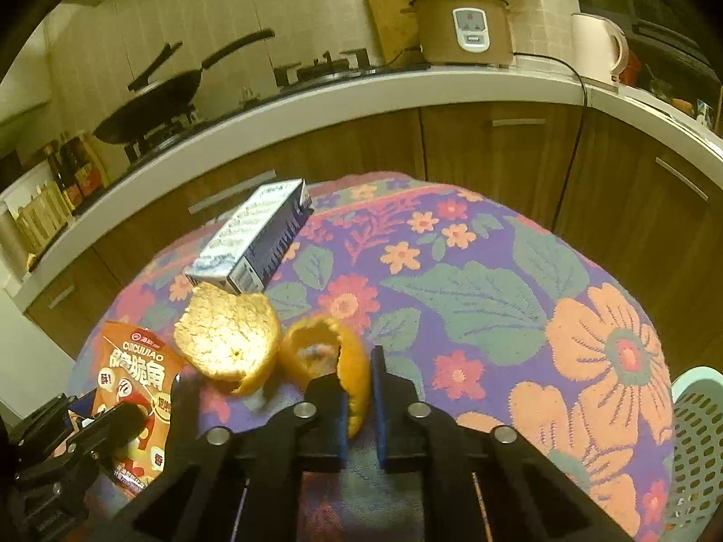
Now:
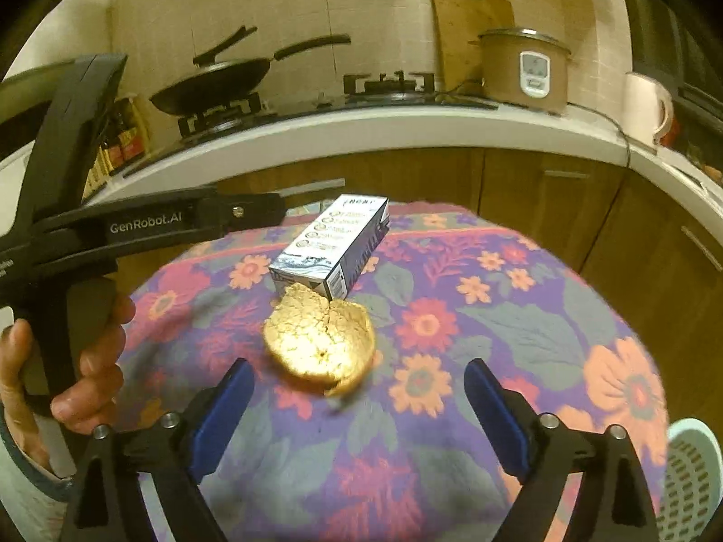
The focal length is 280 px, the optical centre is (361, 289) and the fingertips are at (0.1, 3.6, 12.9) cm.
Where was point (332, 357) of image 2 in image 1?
[247, 355]
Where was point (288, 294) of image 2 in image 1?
[197, 295]
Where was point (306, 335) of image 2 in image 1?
[219, 336]
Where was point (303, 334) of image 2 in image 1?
[216, 335]
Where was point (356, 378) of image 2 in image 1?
[261, 373]
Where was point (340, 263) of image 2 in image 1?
[245, 256]
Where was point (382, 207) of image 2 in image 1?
[298, 189]
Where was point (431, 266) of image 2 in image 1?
[353, 240]
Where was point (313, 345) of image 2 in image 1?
[228, 345]
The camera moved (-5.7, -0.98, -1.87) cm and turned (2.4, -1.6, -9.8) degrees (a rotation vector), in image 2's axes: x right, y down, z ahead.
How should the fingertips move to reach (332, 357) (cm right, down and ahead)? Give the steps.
Match in image 1: (247, 355)
Lens distortion: too large to triangulate
Depth: about 16.1 cm
Right of the camera = (x - centre x) * depth / focal length = (332 - 361) * 16.1 / 280 = -1.7 cm
Down from the camera = (y - centre y) * depth / focal length = (357 - 289) * 16.1 / 280 = 3.9 cm
Offset = (right, down, depth) - fingertips = (-1.7, 3.9, 16.1) - (0.1, 3.6, 12.9) = (-1.8, 0.3, 3.2) cm
Would closing now pinch that exact spot? no
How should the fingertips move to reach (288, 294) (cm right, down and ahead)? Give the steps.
Match in image 1: (197, 295)
Lens distortion: too large to triangulate
Depth: about 19.0 cm
Right of the camera: about -5.1 cm
Down from the camera: about 0.4 cm
Offset = (right, down, depth) - fingertips = (-5.1, 0.4, 19.0) - (0.1, 3.6, 12.9) = (-5.2, -3.2, 6.1) cm
Would closing now pinch that exact spot? no
